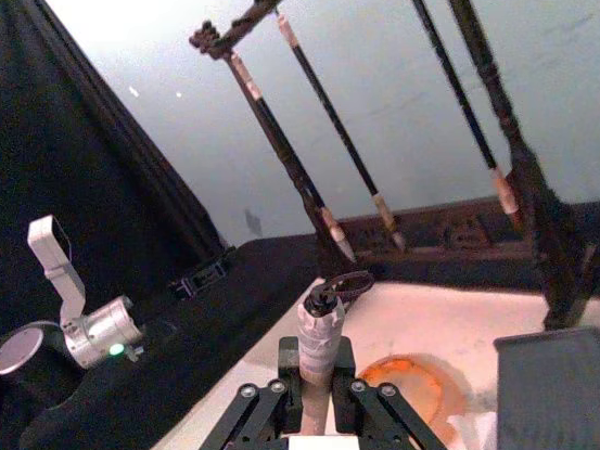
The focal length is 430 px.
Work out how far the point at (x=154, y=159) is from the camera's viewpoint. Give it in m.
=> Approximately 1.098 m.
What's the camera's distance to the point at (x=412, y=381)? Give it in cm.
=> Approximately 35.0 cm.
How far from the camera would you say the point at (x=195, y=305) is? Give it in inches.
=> Approximately 33.8 in.
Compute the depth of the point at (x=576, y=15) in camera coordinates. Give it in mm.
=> Approximately 367 mm.
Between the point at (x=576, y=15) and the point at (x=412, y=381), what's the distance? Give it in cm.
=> Approximately 34.4 cm.
